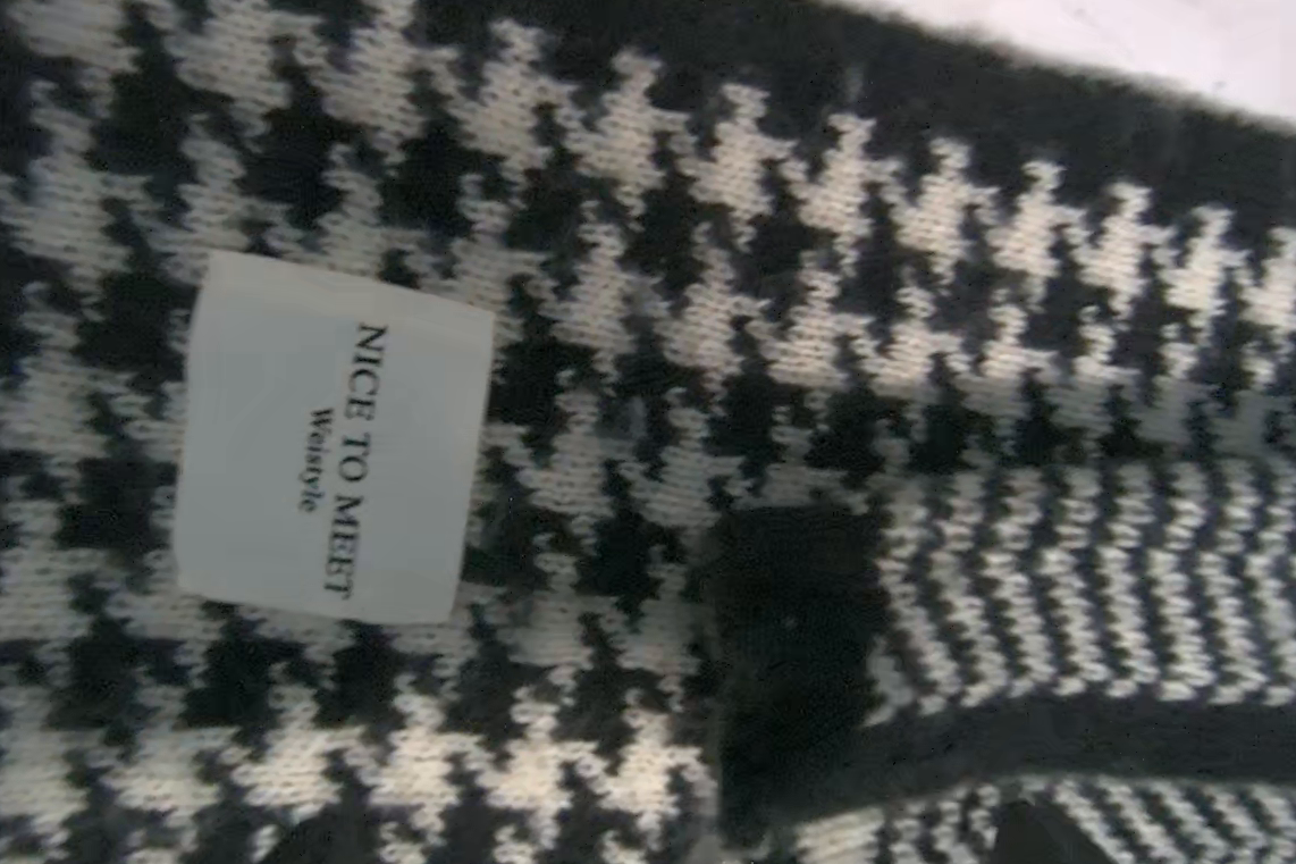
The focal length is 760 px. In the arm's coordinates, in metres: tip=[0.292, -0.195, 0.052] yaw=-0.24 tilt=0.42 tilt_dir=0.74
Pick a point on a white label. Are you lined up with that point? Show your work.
White label: pixel (331, 368)
Going straight down, the gripper lands at: (630, 674)
Error right in the image ≈ -0.043 m
Error up in the image ≈ 0.050 m
Image right, in the arm's axes = (cos(yaw), sin(yaw)) = (cos(-0.24), sin(-0.24)) = (0.971, -0.238)
Image up, in the arm's axes = (-sin(yaw), cos(yaw)) = (0.238, 0.971)
Move = error right × image right + error up × image up = -0.043 × (0.971, -0.238) + 0.050 × (0.238, 0.971) = (-0.030, 0.059) m
Target = tip + move = (0.292, -0.195) + (-0.030, 0.059) = (0.262, -0.136) m
Length of the move = √((-0.030)² + 0.059²) = 0.066 m
Lined up (within 0.02 m)? 0.066 ≥ 0.02, so no
